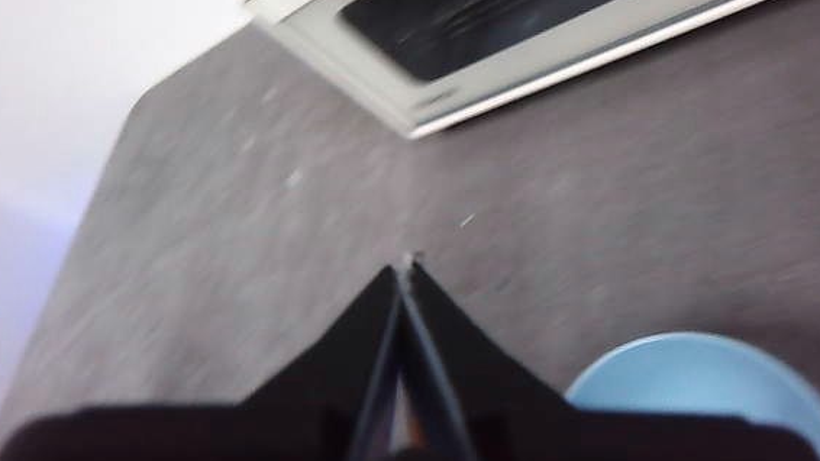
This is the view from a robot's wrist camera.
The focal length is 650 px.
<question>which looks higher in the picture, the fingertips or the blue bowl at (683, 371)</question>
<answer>the fingertips</answer>
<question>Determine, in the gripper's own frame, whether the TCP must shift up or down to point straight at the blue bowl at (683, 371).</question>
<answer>down</answer>
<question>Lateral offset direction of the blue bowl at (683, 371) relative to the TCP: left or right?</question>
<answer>right</answer>
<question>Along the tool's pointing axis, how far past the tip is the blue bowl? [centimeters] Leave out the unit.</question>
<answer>11.2</answer>
